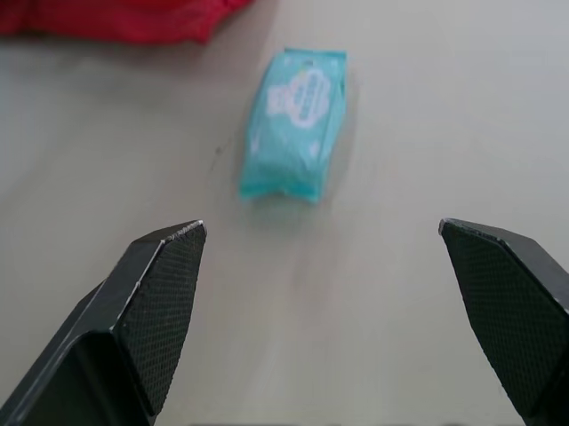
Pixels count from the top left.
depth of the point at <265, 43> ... 250 millimeters
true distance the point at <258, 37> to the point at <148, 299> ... 237 millimeters
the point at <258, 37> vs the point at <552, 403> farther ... the point at <258, 37>
